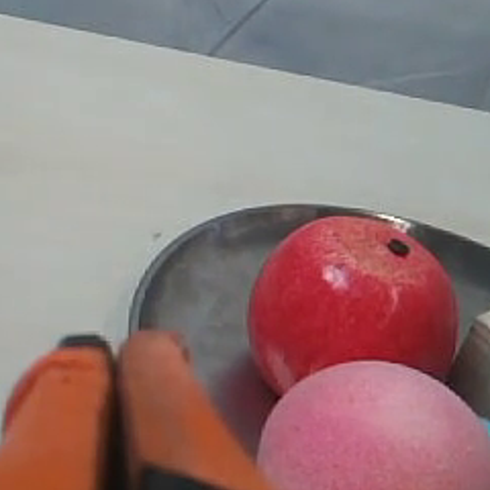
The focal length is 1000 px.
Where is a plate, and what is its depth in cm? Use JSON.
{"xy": [197, 284], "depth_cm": 45.2}
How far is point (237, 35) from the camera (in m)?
0.840
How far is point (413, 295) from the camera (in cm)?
37.1
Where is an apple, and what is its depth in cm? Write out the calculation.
Location: (350, 286)
Opposite edges: (249, 310), (452, 292)
Apparent size = sqrt((452 - 249)^2 + (310 - 292)^2) = 204 px
True size: about 7.7 cm
Distance = focal length * true size / apparent size = 1000 * 7.7 / 204 = 37.7 cm
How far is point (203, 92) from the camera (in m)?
0.649
